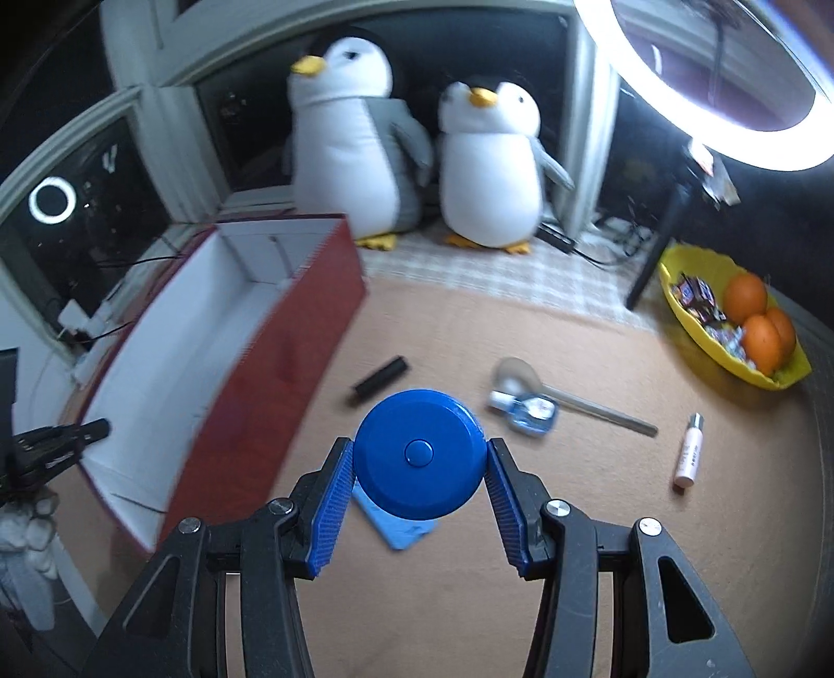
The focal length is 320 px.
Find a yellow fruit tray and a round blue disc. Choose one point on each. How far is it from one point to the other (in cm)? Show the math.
Yellow fruit tray: pixel (678, 264), depth ≈ 30.6 cm
Round blue disc: pixel (418, 448), depth ≈ 10.8 cm
Gap across the image ≈ 37.8 cm
Depth gap = 30.6 - 10.8 = 19.8 cm
Total distance = √(gap across the image² + depth gap²) = √(37.8² + 19.8²) = 42.7 cm
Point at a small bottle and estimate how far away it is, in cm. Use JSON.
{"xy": [684, 479], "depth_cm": 19.1}
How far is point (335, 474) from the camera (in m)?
0.094
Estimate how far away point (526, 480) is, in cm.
8.9
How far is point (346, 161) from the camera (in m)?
0.309
